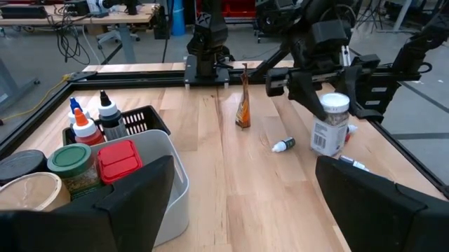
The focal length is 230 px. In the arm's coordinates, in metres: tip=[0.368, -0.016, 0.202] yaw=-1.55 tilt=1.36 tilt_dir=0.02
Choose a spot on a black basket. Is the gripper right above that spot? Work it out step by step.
Black basket: at (142, 119)
Where the gripper would land: below the image
Error right in the image ≈ -0.176 m
Error up in the image ≈ 0.304 m
Image right, in the arm's axes = (cos(yaw), sin(yaw)) = (cos(-1.55), sin(-1.55)) = (0.021, -1.000)
Image up, in the arm's axes = (-sin(yaw), cos(yaw)) = (1.000, 0.021)
Move = error right × image right + error up × image up = -0.176 × (0.021, -1.000) + 0.304 × (1.000, 0.021) = (0.300, 0.182) m
New position = tip + move = (0.368, -0.016) + (0.300, 0.182) = (0.668, 0.166) m
Length of the move = √(0.300² + 0.182²) = 0.351 m
Lined up (within 0.02 m)? 0.351 ≥ 0.02, so no
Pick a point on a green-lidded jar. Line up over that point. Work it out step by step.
Green-lidded jar: at (71, 163)
Where the gripper would land: below the image
Error right in the image ≈ -0.178 m
Error up in the image ≈ 0.102 m
Image right, in the arm's axes = (cos(yaw), sin(yaw)) = (cos(-1.55), sin(-1.55)) = (0.021, -1.000)
Image up, in the arm's axes = (-sin(yaw), cos(yaw)) = (1.000, 0.021)
Move = error right × image right + error up × image up = -0.178 × (0.021, -1.000) + 0.102 × (1.000, 0.021) = (0.098, 0.180) m
New position = tip + move = (0.368, -0.016) + (0.098, 0.180) = (0.466, 0.164) m
Length of the move = √(0.098² + 0.180²) = 0.205 m
Lined up to begin with (within 0.02 m)? 0.205 ≥ 0.02, so no
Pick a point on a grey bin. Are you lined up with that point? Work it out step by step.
Grey bin: at (155, 146)
Where the gripper would land: below the image
Error right in the image ≈ -0.119 m
Error up in the image ≈ 0.196 m
Image right, in the arm's axes = (cos(yaw), sin(yaw)) = (cos(-1.55), sin(-1.55)) = (0.021, -1.000)
Image up, in the arm's axes = (-sin(yaw), cos(yaw)) = (1.000, 0.021)
Move = error right × image right + error up × image up = -0.119 × (0.021, -1.000) + 0.196 × (1.000, 0.021) = (0.194, 0.123) m
New position = tip + move = (0.368, -0.016) + (0.194, 0.123) = (0.562, 0.107) m
Length of the move = √(0.194² + 0.123²) = 0.230 m
Lined up (within 0.02 m)? 0.230 ≥ 0.02, so no
